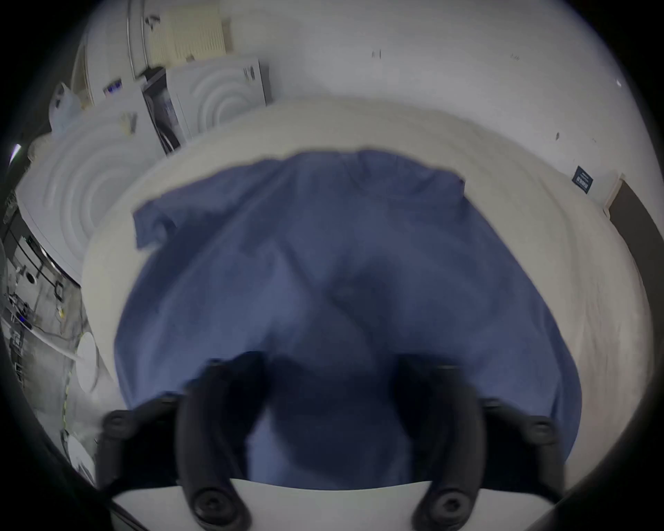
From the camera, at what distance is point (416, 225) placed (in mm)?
170

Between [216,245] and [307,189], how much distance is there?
0.113m

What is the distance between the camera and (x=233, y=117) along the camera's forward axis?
679mm

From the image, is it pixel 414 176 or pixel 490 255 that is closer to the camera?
pixel 490 255

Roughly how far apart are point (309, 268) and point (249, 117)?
645mm

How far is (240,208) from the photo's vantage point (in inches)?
7.51

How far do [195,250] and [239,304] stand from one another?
8.2 cm

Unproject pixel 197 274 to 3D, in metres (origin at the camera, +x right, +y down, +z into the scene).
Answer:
(-0.118, 0.007, 0.147)

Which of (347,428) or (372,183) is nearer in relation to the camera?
(347,428)

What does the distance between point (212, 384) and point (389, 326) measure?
0.341 feet

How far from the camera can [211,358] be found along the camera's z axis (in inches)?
4.25

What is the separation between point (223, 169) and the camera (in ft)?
0.827

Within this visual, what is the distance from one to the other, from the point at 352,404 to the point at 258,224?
0.545 ft

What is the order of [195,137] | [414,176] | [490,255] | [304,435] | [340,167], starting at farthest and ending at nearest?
[195,137]
[340,167]
[414,176]
[490,255]
[304,435]

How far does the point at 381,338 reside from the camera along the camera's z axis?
0.115 m

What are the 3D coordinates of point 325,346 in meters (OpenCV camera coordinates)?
(-0.004, 0.050, 0.117)

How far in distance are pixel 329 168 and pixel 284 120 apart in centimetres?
32.9

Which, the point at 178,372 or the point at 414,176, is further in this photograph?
the point at 414,176

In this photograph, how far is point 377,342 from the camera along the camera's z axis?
0.114m

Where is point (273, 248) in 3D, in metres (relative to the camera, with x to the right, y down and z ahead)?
(-0.050, -0.015, 0.161)

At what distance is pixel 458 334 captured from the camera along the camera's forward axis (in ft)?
0.368

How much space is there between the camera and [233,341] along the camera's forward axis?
0.381 feet

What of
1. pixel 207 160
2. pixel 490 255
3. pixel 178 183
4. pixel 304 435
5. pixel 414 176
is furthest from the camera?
pixel 207 160
